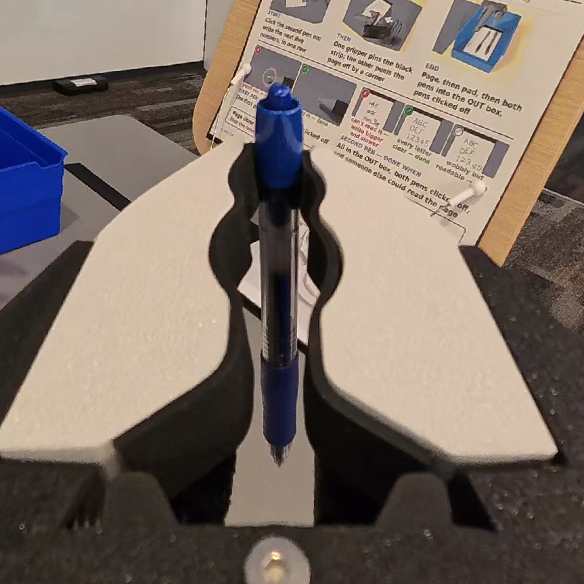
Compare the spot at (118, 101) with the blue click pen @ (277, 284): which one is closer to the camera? From the camera's viewpoint, the closer of the spot at (118, 101) and the blue click pen @ (277, 284) is the blue click pen @ (277, 284).
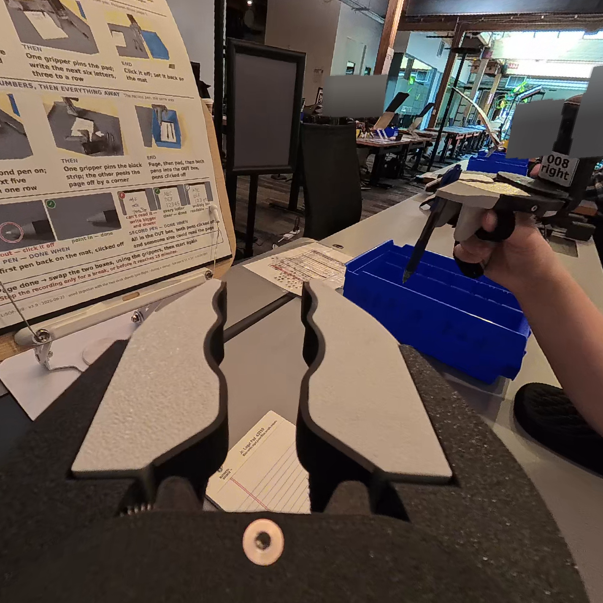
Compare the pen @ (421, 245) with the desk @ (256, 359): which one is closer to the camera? From the camera's viewpoint, the closer of the pen @ (421, 245) and the desk @ (256, 359) is the pen.
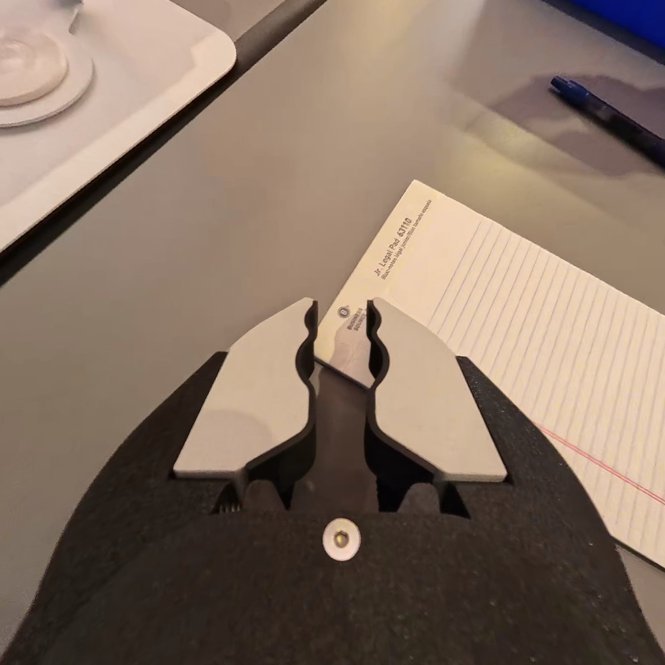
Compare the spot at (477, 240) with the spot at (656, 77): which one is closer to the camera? From the camera's viewpoint, the closer of the spot at (477, 240) and the spot at (656, 77) is the spot at (477, 240).
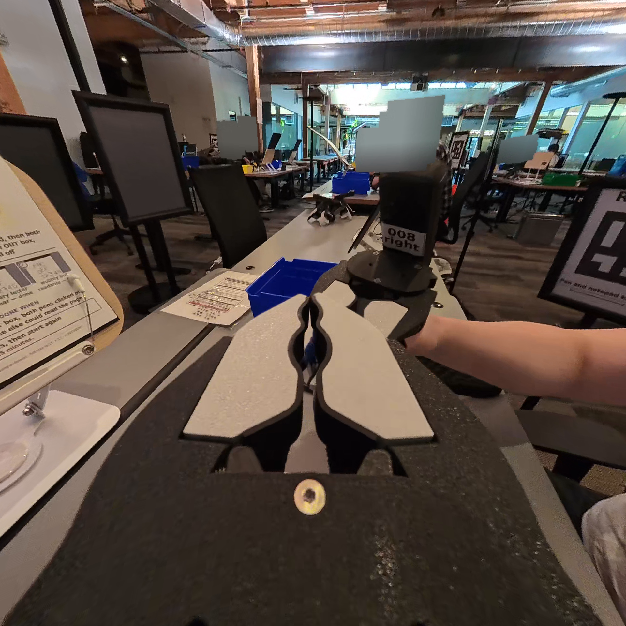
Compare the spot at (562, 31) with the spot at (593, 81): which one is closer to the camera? From the camera's viewpoint, the closer of the spot at (562, 31) and the spot at (593, 81) is the spot at (562, 31).
